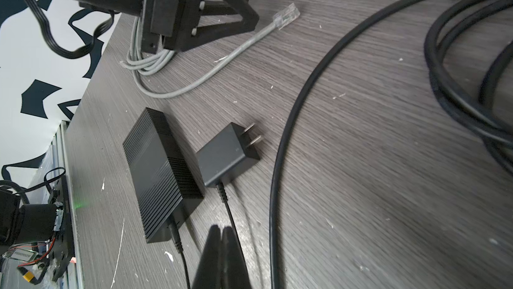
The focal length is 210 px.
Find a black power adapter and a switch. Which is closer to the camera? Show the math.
Black power adapter: pixel (228, 151), depth ≈ 17.6 cm
Switch: pixel (160, 174), depth ≈ 22.8 cm
Depths: 17.6 < 22.8
Closer: black power adapter
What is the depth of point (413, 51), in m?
0.136
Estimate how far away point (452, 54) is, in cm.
12.5
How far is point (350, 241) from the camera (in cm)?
13.1
